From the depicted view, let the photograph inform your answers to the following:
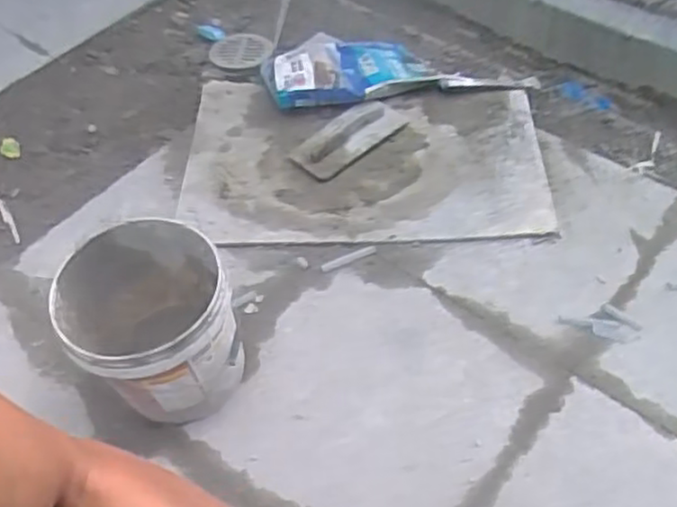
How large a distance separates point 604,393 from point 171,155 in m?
1.152

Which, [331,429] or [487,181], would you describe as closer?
[331,429]

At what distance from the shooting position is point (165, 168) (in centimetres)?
173.8

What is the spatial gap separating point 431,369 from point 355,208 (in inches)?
17.03

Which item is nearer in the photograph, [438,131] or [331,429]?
[331,429]

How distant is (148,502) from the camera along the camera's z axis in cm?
34.4

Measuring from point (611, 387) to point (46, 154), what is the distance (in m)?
1.519

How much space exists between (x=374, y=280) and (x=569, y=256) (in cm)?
41.4

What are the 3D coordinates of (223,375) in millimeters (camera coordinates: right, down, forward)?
(-215, 228, 1287)

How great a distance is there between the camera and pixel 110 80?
202.0 cm

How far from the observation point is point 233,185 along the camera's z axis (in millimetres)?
1675

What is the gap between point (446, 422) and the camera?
1.288m

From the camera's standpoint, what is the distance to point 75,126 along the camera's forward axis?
1878 millimetres

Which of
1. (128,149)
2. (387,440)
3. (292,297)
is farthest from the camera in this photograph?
(128,149)

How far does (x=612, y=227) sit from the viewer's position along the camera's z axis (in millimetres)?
1488

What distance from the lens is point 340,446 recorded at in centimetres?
130.3

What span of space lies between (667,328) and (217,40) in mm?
1443

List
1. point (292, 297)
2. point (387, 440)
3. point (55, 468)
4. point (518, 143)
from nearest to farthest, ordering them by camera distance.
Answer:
1. point (55, 468)
2. point (387, 440)
3. point (292, 297)
4. point (518, 143)

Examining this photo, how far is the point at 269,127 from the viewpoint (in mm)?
1733

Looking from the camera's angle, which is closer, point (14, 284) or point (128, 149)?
point (14, 284)

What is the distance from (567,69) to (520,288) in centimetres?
82.2

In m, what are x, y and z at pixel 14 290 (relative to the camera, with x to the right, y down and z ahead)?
(-0.737, 0.085, 1.567)

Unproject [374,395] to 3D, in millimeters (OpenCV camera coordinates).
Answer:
(71, 276, 1339)
